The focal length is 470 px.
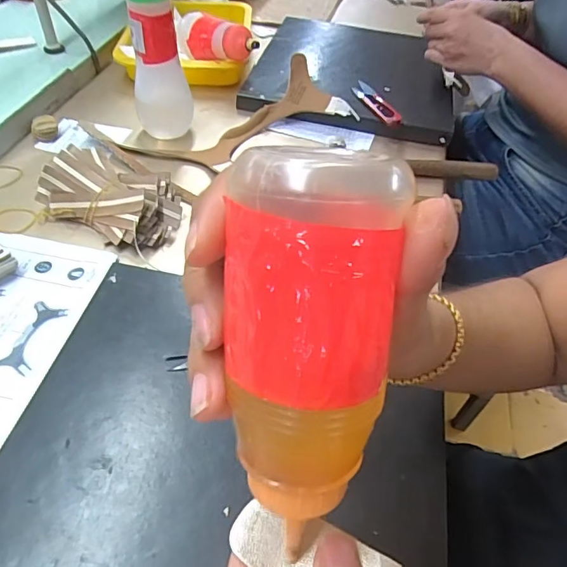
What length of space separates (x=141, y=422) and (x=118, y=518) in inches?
2.54

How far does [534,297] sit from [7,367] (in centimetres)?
40.6

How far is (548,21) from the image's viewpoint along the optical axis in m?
0.594

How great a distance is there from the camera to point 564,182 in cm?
64.9

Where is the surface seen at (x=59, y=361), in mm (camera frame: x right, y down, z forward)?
(-176, 61, 370)

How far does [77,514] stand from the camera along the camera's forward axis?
0.299 meters

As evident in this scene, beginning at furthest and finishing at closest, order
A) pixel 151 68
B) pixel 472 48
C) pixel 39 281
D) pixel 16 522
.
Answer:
pixel 472 48 > pixel 151 68 > pixel 39 281 > pixel 16 522

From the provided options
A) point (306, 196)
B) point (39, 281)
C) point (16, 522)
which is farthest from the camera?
point (39, 281)

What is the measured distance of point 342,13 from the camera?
2.975 feet

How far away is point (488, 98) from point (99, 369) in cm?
104.0

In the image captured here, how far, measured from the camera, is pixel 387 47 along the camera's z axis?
79.1 cm

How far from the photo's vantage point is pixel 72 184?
0.488 metres

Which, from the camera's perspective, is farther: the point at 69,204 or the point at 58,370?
the point at 69,204

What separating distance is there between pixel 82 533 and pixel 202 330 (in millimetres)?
230

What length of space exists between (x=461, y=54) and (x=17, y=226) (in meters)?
0.572

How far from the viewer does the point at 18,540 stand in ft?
0.942

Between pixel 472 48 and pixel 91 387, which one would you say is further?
pixel 472 48

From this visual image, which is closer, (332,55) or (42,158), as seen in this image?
(42,158)

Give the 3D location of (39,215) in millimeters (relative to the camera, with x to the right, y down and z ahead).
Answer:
(-260, -72, 501)

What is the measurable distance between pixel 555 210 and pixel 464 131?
0.667 feet

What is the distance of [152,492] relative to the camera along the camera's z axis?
31.0cm

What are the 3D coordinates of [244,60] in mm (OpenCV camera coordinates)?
(-56, -320, 675)

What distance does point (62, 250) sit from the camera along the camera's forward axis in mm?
470
